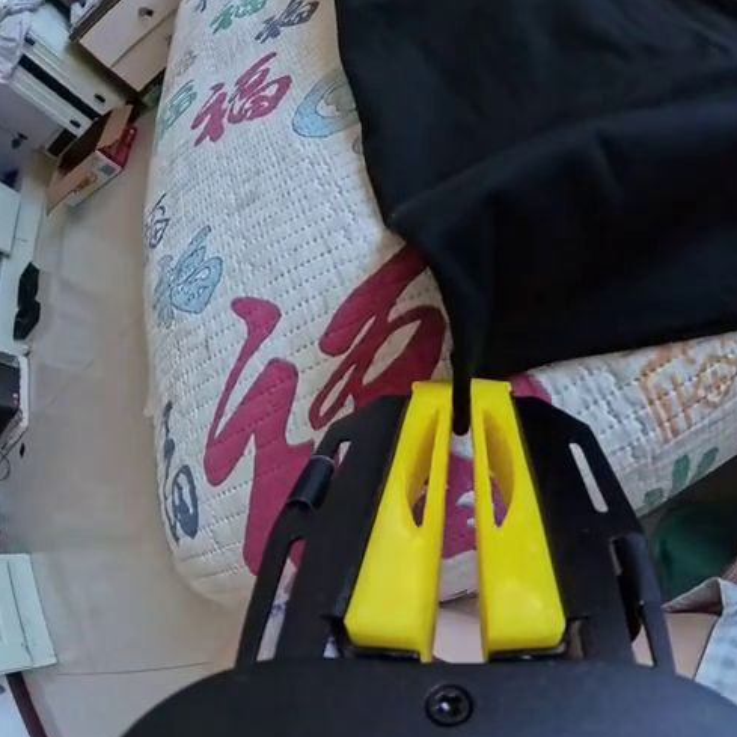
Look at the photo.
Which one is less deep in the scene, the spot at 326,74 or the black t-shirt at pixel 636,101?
The black t-shirt at pixel 636,101.
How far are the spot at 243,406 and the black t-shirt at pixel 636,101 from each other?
27.9 centimeters.
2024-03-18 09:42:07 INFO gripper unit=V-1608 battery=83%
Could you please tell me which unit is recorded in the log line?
The unit recorded in the log line is V-1608.
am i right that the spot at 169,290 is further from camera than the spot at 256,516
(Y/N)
Y.
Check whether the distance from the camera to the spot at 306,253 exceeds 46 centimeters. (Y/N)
N.
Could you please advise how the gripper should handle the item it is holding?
Keep a firm grip on the edge and move it slowly so the fabric doesn't slip or bunch up.
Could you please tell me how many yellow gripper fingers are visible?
Two yellow fingers.
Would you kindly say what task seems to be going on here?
Folding or arranging black fabric.
